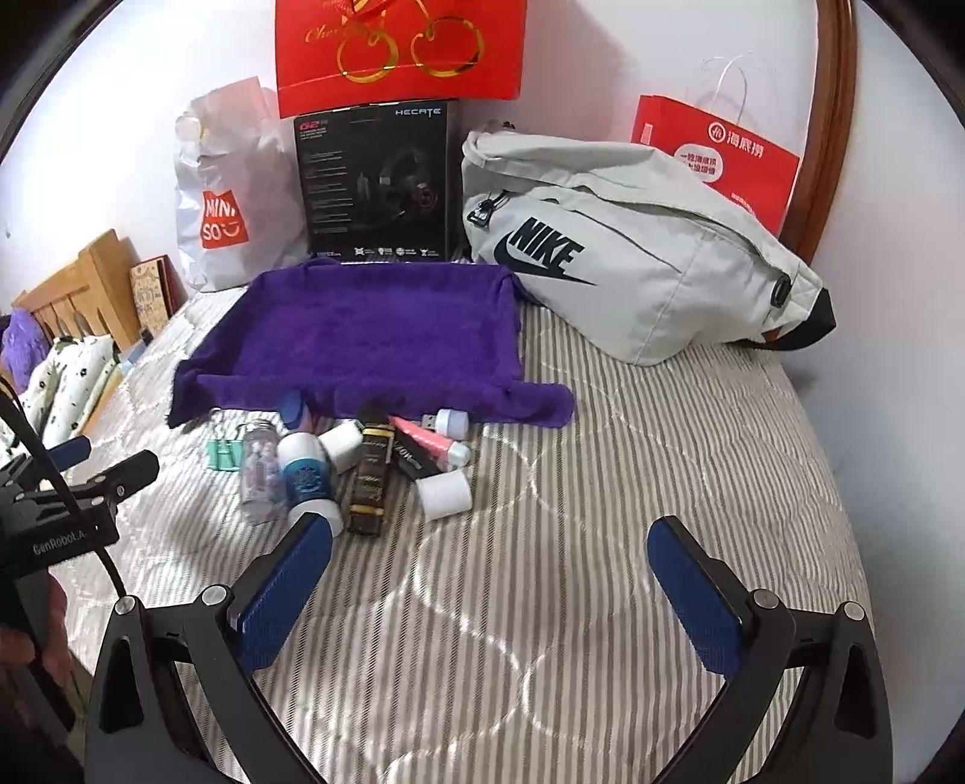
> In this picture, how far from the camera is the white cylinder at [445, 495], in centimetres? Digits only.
23.3
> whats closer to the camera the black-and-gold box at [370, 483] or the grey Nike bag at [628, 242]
black-and-gold box
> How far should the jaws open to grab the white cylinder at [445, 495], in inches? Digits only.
1.4
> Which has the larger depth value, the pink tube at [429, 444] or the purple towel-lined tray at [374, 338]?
purple towel-lined tray
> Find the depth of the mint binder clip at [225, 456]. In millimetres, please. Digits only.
256
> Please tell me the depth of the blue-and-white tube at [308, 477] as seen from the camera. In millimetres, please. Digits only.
224
